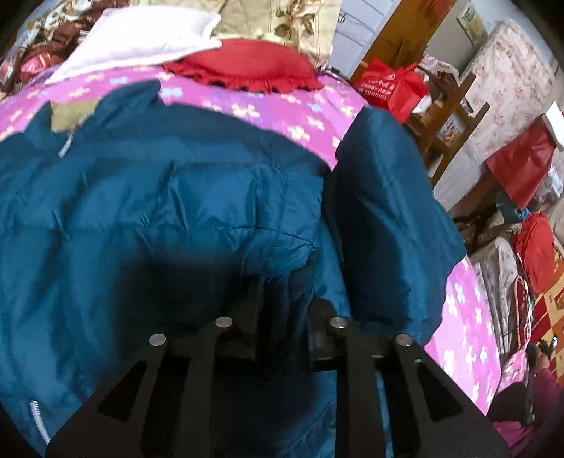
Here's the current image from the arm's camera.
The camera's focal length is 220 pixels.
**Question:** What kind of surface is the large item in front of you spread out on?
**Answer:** It is spread out on a bed with a flowered cover.

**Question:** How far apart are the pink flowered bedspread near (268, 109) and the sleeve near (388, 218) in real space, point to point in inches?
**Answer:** 11.6 inches.

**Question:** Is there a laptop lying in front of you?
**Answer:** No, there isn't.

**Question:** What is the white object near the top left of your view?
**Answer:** It is a white pillow or cushion.

